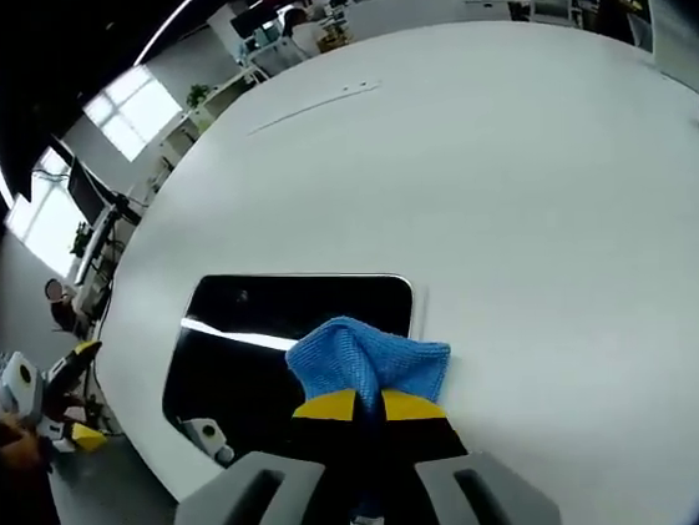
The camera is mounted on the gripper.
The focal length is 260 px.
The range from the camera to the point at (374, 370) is 4 inches.
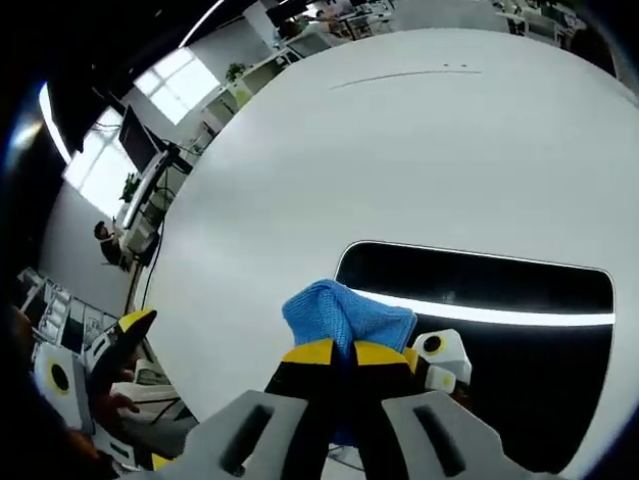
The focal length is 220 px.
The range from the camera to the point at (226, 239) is 11 inches.
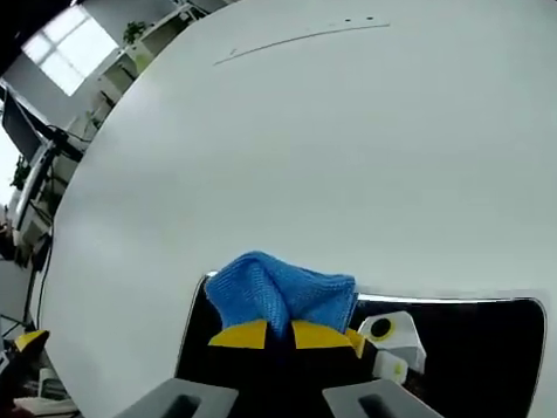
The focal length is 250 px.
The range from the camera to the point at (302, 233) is 6 inches.
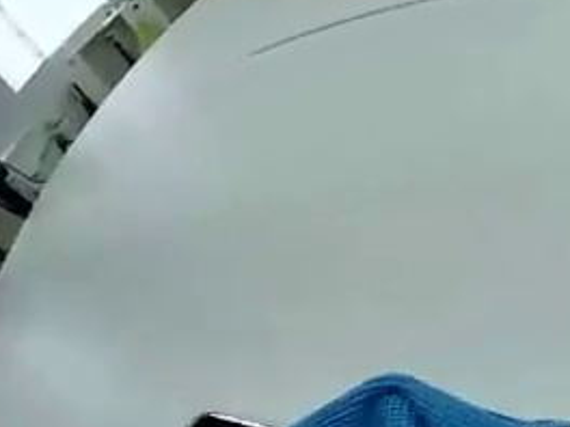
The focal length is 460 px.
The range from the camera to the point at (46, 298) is 16 inches.
